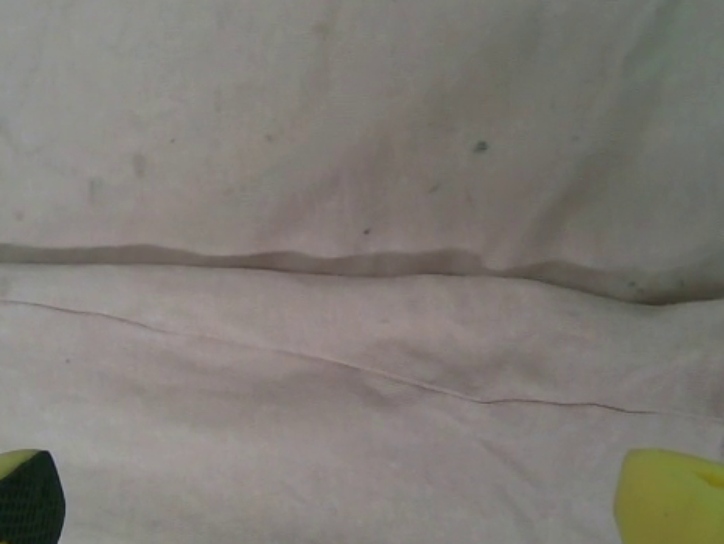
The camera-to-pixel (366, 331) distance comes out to 18.9 centimetres.
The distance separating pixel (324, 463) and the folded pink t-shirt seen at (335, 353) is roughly 3.5 centimetres.
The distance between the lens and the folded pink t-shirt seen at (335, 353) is 19.2 centimetres.
